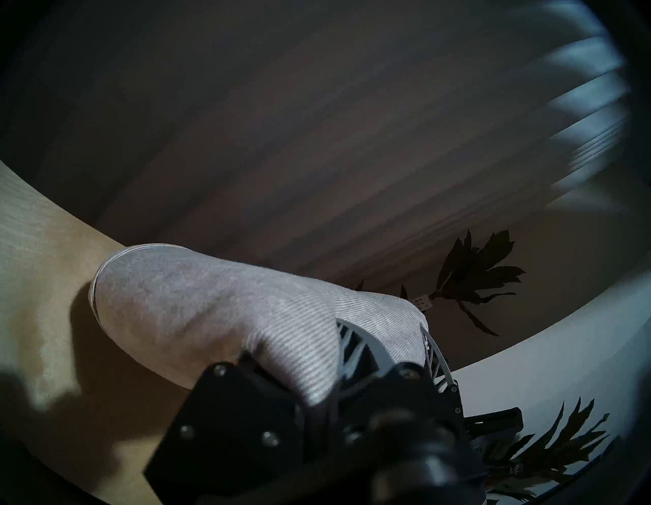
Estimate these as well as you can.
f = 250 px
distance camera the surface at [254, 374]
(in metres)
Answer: Its depth is about 0.079 metres.
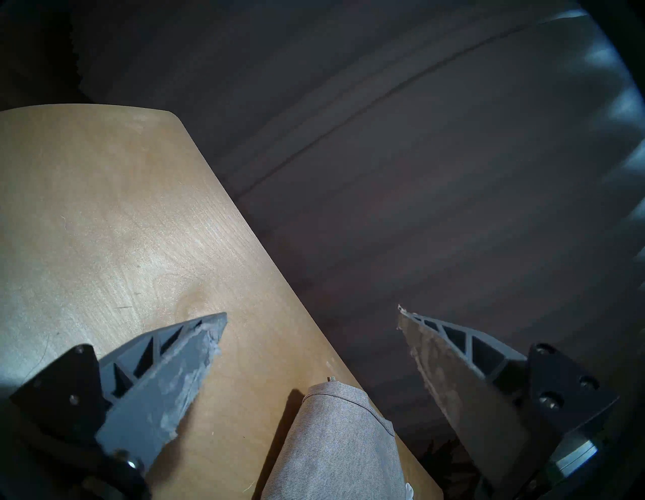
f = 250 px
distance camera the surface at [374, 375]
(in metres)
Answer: Its depth is about 1.107 metres.
